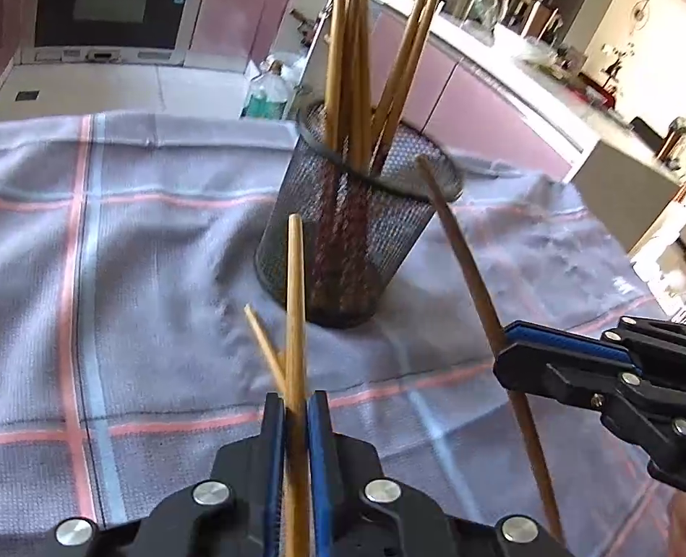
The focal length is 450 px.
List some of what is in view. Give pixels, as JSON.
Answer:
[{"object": "mesh cup", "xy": [355, 252]}, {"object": "light bamboo chopstick", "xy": [295, 303]}]

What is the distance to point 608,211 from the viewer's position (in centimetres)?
87.2

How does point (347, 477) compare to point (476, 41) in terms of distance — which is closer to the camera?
point (347, 477)

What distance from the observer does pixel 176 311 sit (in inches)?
8.24

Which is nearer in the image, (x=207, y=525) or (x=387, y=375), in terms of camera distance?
(x=207, y=525)

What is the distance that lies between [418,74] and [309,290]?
1.037m

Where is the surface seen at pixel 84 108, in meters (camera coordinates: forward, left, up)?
(1.513, 1.039, 0.716)

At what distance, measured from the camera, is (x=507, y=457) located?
8.98 inches

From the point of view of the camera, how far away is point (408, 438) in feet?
0.702

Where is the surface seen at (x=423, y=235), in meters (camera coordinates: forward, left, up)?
(0.343, -0.063, 0.033)

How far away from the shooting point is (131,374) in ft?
0.575

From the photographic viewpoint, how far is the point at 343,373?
0.225 meters

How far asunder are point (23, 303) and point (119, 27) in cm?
221.7

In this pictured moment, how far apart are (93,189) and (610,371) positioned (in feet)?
0.927

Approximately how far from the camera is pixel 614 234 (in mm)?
985

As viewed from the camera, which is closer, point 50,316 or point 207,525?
point 207,525

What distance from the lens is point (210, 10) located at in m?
1.870

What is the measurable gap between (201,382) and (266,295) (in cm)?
6.8
